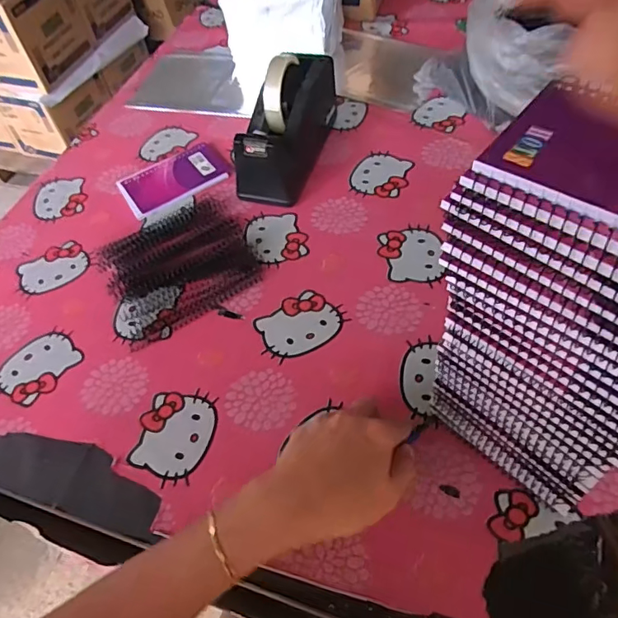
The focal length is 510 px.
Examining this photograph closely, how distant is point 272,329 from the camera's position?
1.744 ft

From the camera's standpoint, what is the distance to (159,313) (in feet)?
1.824

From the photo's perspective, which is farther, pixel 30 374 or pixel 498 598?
pixel 30 374

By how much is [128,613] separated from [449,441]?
0.279 meters

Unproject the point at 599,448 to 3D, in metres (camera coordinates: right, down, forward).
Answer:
(0.174, 0.084, 0.305)

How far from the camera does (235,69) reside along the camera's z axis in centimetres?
87.4

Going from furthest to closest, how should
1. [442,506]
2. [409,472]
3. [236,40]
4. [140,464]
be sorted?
[236,40]
[140,464]
[442,506]
[409,472]

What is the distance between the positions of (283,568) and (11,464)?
0.268 metres

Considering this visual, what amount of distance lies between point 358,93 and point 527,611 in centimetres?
90.6

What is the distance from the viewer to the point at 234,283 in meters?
0.569

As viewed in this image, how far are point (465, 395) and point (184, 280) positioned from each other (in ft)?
1.100

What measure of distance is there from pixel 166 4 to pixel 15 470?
257.0 cm

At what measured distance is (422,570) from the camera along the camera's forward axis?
384mm

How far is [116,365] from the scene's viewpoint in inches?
20.53

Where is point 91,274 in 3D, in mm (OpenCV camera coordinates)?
(-256, -40, 601)

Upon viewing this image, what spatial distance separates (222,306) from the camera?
55.5 centimetres

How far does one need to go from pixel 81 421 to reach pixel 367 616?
0.308 metres

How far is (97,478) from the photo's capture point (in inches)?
17.81

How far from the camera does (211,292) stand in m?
0.564

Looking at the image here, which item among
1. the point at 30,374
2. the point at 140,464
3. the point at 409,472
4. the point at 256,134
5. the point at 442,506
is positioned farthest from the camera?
the point at 256,134

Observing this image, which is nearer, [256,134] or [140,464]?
[140,464]

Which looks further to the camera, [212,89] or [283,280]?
[212,89]

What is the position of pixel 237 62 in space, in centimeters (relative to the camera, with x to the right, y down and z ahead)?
(-12.1, -41.8, 86.2)
